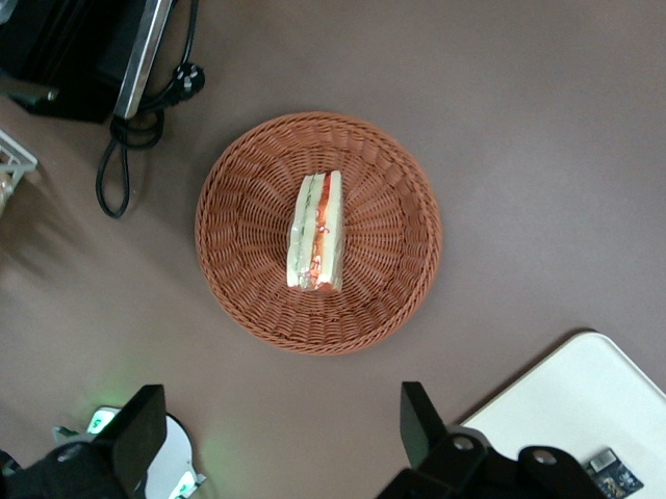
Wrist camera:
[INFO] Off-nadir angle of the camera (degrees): 14
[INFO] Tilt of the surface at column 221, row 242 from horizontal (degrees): 58
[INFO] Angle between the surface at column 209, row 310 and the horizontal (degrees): 0
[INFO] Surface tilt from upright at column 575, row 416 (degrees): 90
